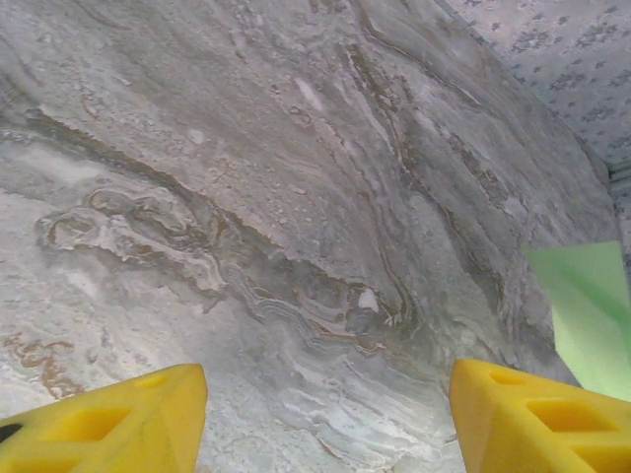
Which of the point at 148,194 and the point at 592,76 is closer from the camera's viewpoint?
the point at 148,194

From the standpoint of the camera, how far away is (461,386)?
0.09m

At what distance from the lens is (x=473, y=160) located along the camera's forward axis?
462mm

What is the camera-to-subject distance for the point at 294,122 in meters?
0.31

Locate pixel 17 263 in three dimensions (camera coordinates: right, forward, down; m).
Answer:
(-0.149, 0.188, 0.013)

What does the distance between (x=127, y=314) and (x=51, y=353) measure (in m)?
0.04

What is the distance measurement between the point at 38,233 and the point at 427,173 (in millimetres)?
333

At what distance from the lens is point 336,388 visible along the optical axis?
27.9 centimetres

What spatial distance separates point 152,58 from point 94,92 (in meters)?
0.05

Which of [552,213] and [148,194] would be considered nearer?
[148,194]

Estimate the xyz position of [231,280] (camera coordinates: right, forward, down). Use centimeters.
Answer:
(-5.8, 25.1, 2.8)

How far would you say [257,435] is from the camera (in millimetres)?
238

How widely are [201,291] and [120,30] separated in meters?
0.17

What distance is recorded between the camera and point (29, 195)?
0.647 ft

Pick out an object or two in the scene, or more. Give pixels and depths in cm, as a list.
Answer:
- marbled grey counter (296, 196): 29.7 cm

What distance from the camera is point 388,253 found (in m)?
0.34

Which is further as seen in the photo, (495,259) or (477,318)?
(495,259)

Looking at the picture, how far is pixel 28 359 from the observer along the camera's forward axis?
18.2 centimetres
